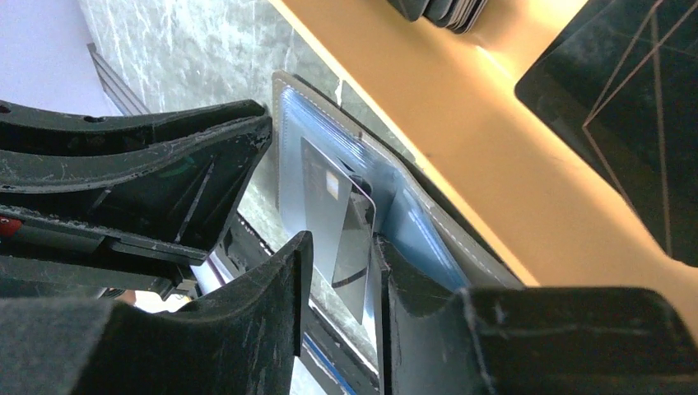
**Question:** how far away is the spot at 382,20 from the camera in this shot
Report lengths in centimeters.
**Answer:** Roughly 10 cm

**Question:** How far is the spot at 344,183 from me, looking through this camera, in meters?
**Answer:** Roughly 0.15 m

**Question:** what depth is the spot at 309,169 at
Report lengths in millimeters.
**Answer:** Roughly 169 mm

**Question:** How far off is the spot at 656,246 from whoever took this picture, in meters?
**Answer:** Roughly 0.08 m

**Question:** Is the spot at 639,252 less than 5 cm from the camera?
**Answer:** Nope

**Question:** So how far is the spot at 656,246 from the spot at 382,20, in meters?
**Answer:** Roughly 0.09 m

